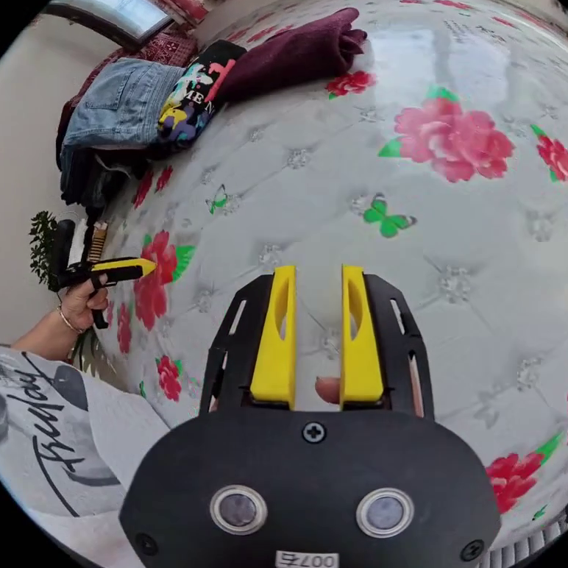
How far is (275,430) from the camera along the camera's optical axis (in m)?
0.047

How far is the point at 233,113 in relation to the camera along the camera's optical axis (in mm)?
414

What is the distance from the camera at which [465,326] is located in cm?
15.5

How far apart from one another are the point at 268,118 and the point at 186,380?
53.0 centimetres

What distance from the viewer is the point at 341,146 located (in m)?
0.250

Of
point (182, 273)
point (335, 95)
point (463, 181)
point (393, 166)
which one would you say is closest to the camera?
point (463, 181)

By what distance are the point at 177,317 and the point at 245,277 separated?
18.8 cm

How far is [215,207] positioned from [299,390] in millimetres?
335

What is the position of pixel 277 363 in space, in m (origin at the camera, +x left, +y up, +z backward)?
(0.003, -0.028, -0.071)

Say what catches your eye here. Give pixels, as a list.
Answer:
- dark clothes (88, 181)

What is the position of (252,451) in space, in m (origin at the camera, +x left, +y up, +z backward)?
(0.009, -0.043, -0.043)

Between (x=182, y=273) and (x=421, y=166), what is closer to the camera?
(x=421, y=166)

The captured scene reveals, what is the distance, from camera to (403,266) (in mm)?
195

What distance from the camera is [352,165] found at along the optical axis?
0.238 m

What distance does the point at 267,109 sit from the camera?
349 millimetres

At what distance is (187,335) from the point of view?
1.167ft

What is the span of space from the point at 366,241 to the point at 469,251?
4.61 inches

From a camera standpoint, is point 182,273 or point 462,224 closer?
point 462,224
